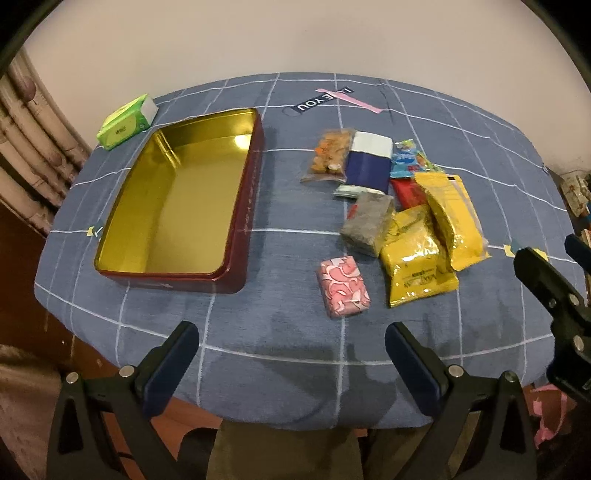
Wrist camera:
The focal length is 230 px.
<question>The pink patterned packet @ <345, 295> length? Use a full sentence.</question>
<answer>Measured along its longest side, the pink patterned packet @ <345, 295> is about 49 millimeters.</answer>
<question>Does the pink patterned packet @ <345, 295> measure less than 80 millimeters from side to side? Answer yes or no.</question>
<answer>yes</answer>
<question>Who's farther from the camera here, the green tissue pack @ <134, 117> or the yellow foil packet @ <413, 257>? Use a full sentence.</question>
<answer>Between the green tissue pack @ <134, 117> and the yellow foil packet @ <413, 257>, the object deeper in the scene is the green tissue pack.</answer>
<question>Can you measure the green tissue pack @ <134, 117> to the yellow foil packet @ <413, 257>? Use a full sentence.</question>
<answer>In the real scene, the green tissue pack @ <134, 117> and the yellow foil packet @ <413, 257> are separated by 546 millimeters, point to point.</answer>
